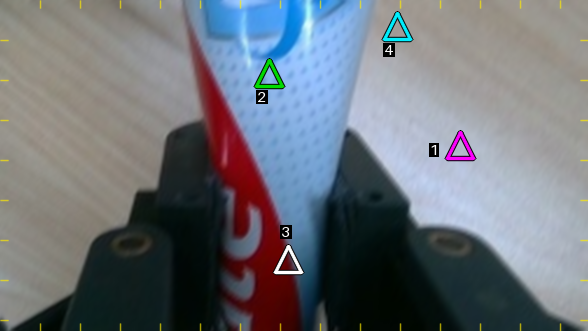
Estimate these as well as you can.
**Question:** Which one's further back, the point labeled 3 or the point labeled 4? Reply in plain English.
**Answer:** In this photo, of the point labeled 3 and the point labeled 4, the more distant one is the point labeled 4.

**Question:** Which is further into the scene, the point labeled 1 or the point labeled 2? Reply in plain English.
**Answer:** Seen from the camera, of the point labeled 1 and the point labeled 2 the further one is the point labeled 1.

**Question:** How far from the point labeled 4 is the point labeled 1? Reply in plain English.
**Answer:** The actual distance between the point labeled 1 and the point labeled 4 is close to 5.2 cm.

